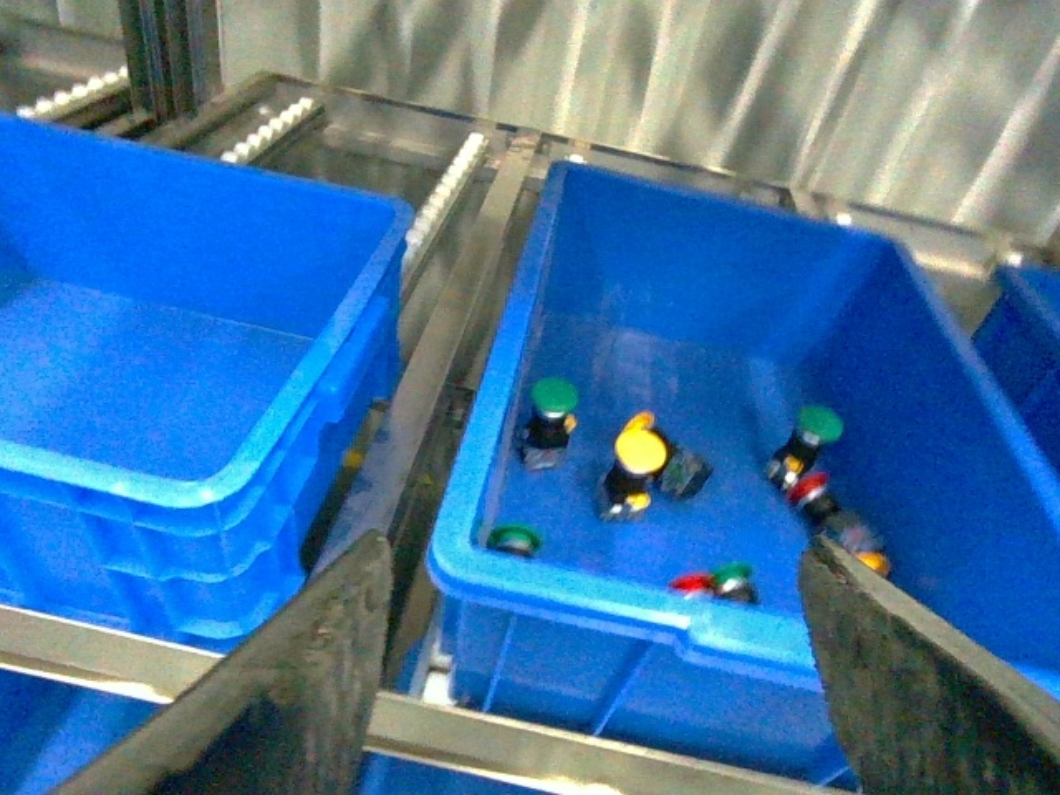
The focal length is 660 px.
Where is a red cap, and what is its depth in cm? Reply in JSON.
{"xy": [815, 481], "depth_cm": 57.9}
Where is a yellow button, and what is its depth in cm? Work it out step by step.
Position in the image: (638, 448)
Opposite edges: (615, 452), (664, 452)
Size in the image = 664 - 615 = 49 px
Real size ≈ 3.8 cm
Depth = focal length × real size / size in the image = 660 × 3.8 / 49 = 51.2 cm
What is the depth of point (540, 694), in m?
0.38
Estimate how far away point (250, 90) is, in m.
1.07
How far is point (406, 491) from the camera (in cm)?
49.3
